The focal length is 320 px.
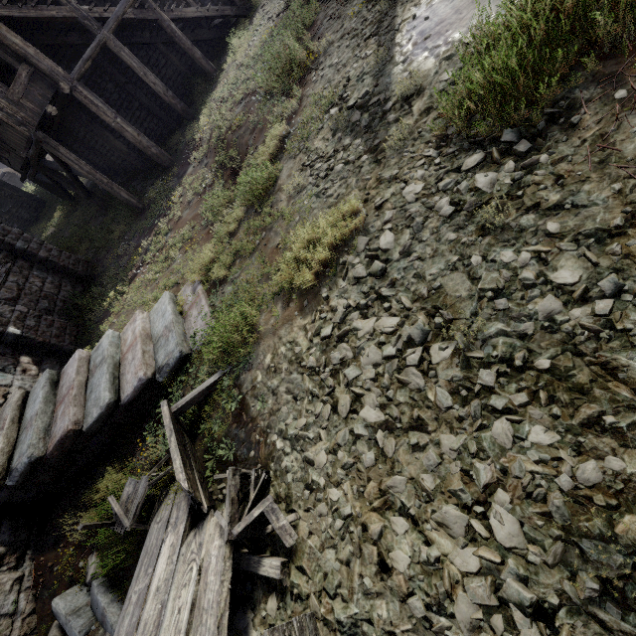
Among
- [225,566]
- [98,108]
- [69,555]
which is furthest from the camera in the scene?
[98,108]

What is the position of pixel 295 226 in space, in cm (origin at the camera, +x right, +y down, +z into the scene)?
(-38, -156, 539)

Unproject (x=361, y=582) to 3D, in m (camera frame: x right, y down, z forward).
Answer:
(0.36, 2.22, 2.66)

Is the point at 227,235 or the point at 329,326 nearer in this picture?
the point at 329,326

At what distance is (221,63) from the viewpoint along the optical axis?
49.6 feet

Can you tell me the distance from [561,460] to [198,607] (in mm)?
3352

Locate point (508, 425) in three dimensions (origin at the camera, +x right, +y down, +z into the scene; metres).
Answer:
(1.45, 0.82, 2.42)

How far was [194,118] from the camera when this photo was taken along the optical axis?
1416 centimetres

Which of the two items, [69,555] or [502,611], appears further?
[69,555]

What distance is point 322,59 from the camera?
24.5ft

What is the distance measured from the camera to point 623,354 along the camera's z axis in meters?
2.17

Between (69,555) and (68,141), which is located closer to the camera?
(69,555)

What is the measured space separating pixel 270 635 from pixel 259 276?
14.4 ft

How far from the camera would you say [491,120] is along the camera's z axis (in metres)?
3.64

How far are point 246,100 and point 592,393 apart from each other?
11.6 metres

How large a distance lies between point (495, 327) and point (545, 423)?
2.73ft

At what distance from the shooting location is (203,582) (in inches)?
122

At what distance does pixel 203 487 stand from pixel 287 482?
130 centimetres

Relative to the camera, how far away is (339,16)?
7828 millimetres

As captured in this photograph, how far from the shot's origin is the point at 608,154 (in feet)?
8.90

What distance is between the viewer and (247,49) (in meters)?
12.6

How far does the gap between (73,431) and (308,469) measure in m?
4.84

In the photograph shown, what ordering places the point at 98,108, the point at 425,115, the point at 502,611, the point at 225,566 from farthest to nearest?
the point at 98,108, the point at 425,115, the point at 225,566, the point at 502,611
